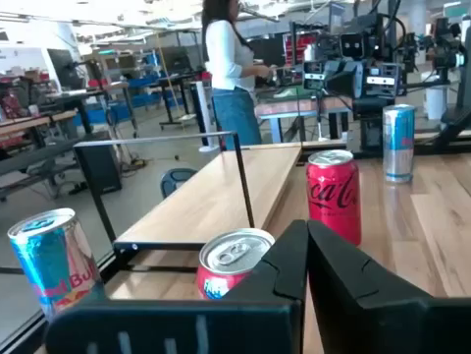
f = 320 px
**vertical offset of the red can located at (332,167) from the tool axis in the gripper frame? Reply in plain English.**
The TCP, moving up or down in gripper coordinates to center on the red can located at (332,167), needs to go 5.6 centimeters down.

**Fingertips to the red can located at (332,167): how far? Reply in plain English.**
The red can located at (332,167) sits 26.1 centimeters from the gripper's fingertips.

